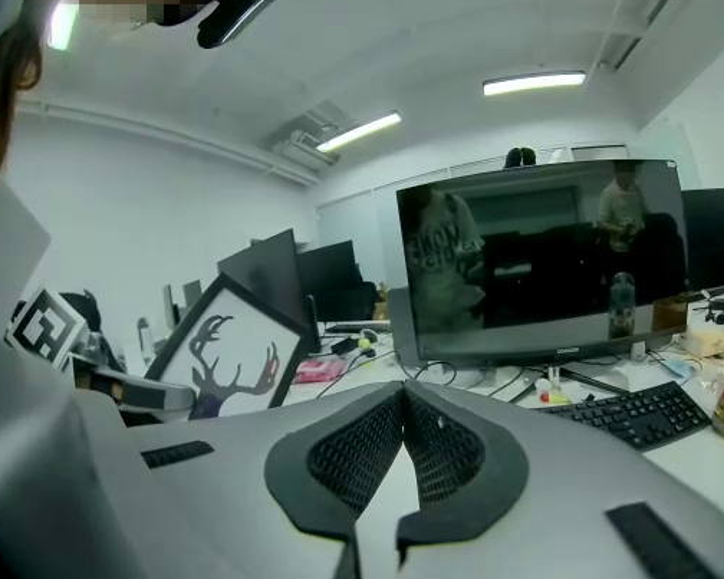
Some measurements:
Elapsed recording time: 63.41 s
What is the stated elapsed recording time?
The stated elapsed recording time is 63.41 s.

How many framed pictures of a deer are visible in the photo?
One framed picture

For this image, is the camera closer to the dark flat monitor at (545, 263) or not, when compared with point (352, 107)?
Yes.

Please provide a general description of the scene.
The photo shows an office with white walls, in which desks hold computer monitors, a black keyboard, cables and various small items. A framed picture of a deer's head with antlers leans at an angle on the left, and the dark screen on the right reflects people in the room. The grey gripper, with its dark textured fingers, occupies the foreground.

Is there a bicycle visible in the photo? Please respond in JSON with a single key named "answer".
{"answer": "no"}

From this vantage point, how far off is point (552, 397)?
The camera sees point (552, 397) at a depth of 11.8 inches.

